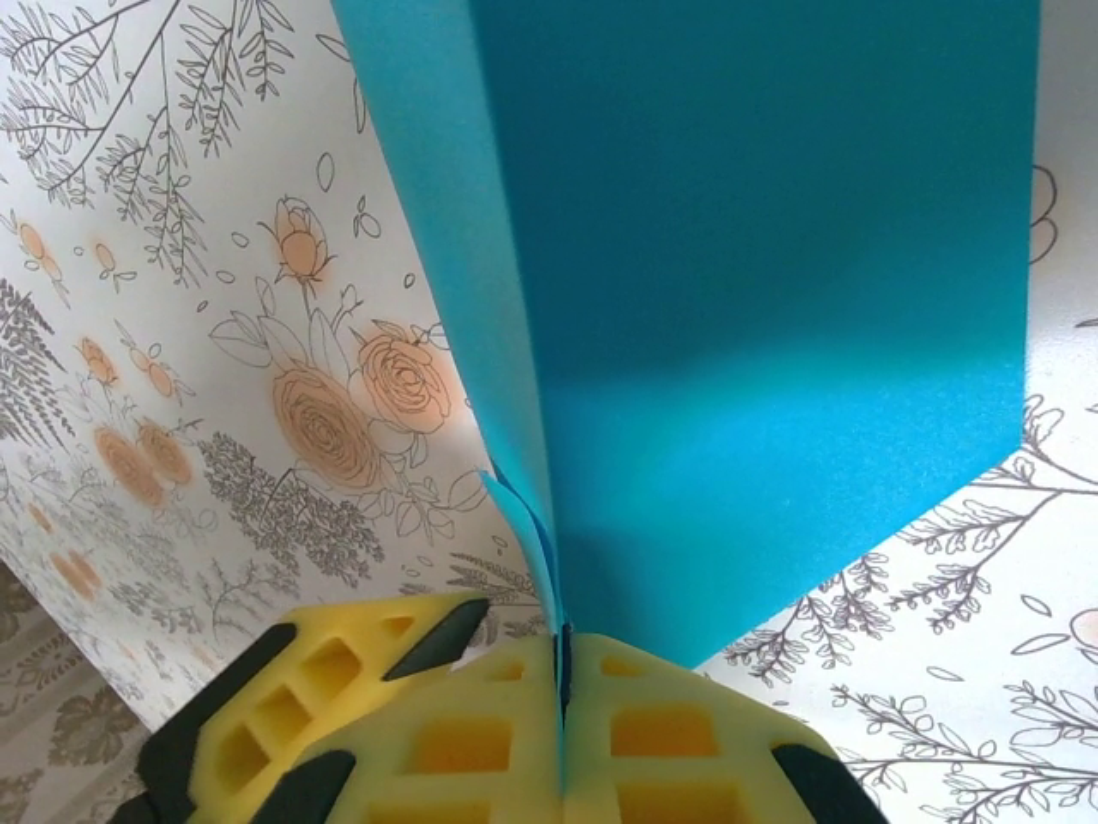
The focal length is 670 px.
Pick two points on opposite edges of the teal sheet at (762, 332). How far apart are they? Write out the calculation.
True span ~ 9.8 cm
Edge pixels: (448, 332), (1023, 332)
Apparent span = 1023 - 448 = 575 px
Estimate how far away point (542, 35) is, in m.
0.094
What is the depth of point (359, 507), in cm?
19.7
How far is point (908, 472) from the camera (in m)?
0.103
